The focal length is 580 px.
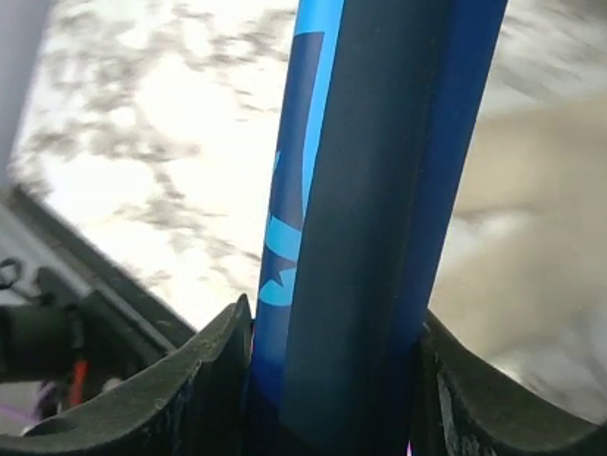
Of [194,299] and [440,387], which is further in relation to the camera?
[194,299]

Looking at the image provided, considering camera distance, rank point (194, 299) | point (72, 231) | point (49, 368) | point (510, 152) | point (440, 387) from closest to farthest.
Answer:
point (440, 387)
point (510, 152)
point (194, 299)
point (49, 368)
point (72, 231)

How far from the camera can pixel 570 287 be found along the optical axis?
23.4cm

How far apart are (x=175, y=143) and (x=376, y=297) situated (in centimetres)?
37.8

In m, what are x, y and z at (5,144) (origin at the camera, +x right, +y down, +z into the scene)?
(-0.344, -0.096, 0.695)

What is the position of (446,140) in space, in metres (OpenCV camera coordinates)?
(0.026, -0.016, 0.102)

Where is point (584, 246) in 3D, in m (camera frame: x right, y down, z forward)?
(0.118, 0.008, 0.232)

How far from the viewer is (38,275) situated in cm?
58.0

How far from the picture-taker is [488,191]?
0.266m

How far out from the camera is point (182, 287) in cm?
42.1

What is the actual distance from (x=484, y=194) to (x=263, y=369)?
192 millimetres

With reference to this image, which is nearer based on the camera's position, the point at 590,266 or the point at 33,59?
the point at 590,266

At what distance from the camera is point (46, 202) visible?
59.7 cm

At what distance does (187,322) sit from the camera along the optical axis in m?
0.413

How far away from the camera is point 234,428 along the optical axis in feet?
0.403

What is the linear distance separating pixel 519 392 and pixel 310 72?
2.41 inches

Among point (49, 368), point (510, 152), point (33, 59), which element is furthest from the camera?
point (33, 59)

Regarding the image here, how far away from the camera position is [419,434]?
117 millimetres

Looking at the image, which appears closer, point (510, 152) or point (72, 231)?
point (510, 152)

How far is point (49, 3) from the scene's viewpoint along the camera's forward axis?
26.24 inches

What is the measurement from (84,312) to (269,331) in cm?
44.3

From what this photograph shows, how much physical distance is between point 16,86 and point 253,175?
434mm

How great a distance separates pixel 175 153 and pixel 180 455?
382 millimetres
